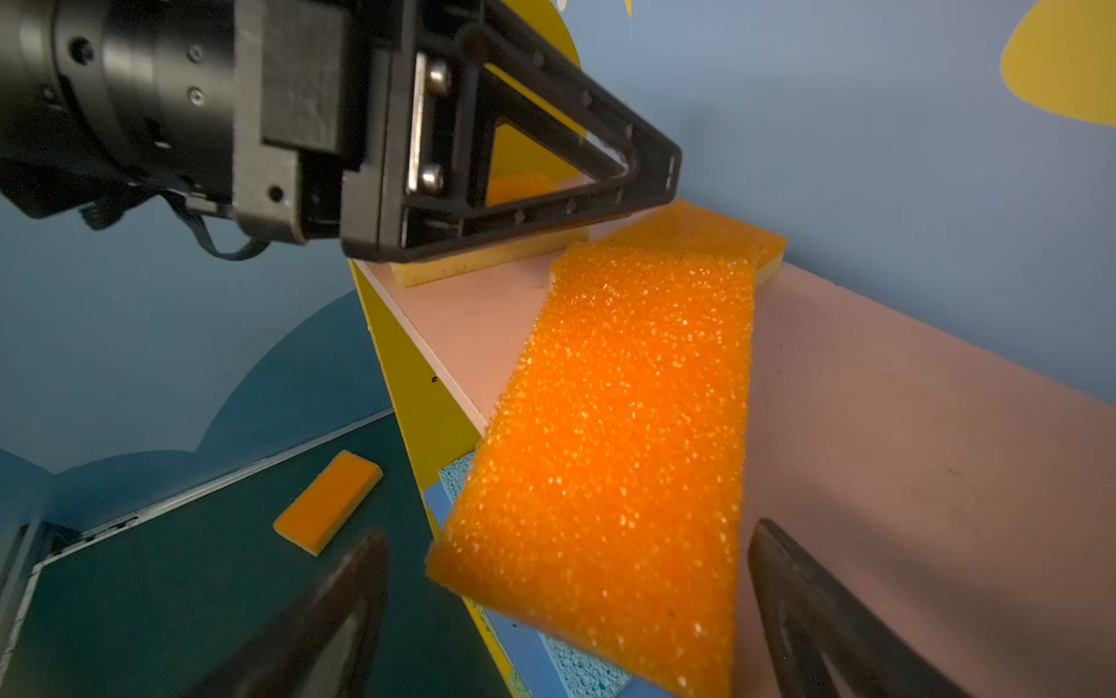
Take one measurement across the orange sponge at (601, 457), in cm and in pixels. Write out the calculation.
Actual size ≈ 6.7 cm
Edge pixels: (478, 450), (741, 465)
Apparent size = √((741 − 478)² + (465 − 450)²) = 263 px
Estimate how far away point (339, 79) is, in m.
0.082
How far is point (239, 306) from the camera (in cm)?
51.4
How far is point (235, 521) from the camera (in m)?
0.516
